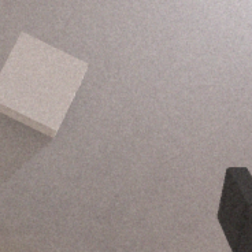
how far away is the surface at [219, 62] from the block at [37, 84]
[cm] Somewhere around 9.8 cm.
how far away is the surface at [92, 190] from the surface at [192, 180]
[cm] Somewhere around 4.9 cm.
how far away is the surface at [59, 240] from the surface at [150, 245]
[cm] Somewhere around 4.3 cm.
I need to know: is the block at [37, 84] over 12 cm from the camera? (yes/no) Yes
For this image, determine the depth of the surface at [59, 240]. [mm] 210 mm.
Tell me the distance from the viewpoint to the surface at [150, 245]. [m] I'd say 0.218 m.
